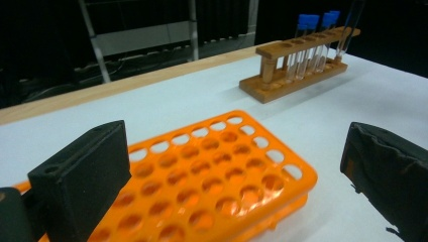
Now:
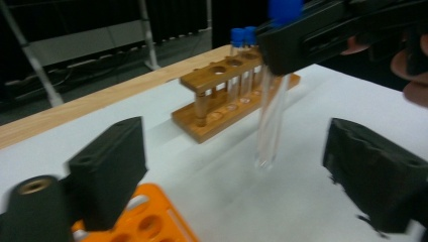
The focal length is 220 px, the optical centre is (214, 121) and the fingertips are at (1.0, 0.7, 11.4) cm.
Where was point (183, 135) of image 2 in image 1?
[249, 97]
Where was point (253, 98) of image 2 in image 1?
[306, 76]
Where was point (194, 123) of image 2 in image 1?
[259, 88]
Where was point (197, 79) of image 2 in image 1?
[270, 49]
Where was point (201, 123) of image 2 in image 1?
[266, 88]
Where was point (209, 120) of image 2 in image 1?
[271, 87]
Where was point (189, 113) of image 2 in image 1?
[254, 81]
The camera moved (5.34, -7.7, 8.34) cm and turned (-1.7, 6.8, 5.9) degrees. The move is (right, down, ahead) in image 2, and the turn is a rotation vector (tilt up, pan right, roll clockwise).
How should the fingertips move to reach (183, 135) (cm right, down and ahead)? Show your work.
In image 1: (249, 97)
Lens distortion: small
With the camera's turn undone = (249, 97) rotated by (1.7, -6.8, -5.9) degrees = (220, 89)
Shift in y = 89 - 135 = -46 px
Pixels from centre = 89 - 121 = -32 px
Depth = (focal length · move down - pixels from centre · move ahead) / shift = (220 · (-7.7) - (-32) · 8.34) / (-46) = (-1694 - (-266.88)) / (-46) = -1427.12 / (-46) = 31.0 cm
Right of the camera = (x - centre x) · depth / focal length = (183 - 214) · 31.0 / 220 = -4.4 cm
Down from the camera = (y - centre y) · depth / focal length = (135 - 121) · 31.0 / 220 = 2.0 cm
From the fingertips = (right, down, depth) - fingertips = (-4.4, 2.0, 31.0) - (1.0, 0.7, 11.4) = (-5.4, 1.3, 19.6) cm
Would closing now pinch that exact spot? no
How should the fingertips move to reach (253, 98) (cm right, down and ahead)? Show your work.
In image 1: (306, 76)
Lens distortion: small
With the camera's turn undone = (306, 76) rotated by (1.7, -6.8, -5.9) degrees = (272, 63)
Shift in y = 63 - 98 = -35 px
Pixels from centre = 63 - 121 = -58 px
Depth = (focal length · move down - pixels from centre · move ahead) / shift = (220 · (-7.7) - (-58) · 8.34) / (-35) = (-1694 - (-483.72)) / (-35) = -1210.28 / (-35) = 34.6 cm
Right of the camera ≈ 6.3 cm
Down from the camera ≈ -3.7 cm
From the fingertips = (right, down, depth) - fingertips = (6.3, -3.7, 34.6) - (1.0, 0.7, 11.4) = (5.3, -4.4, 23.2) cm
Would closing now pinch that exact spot? no
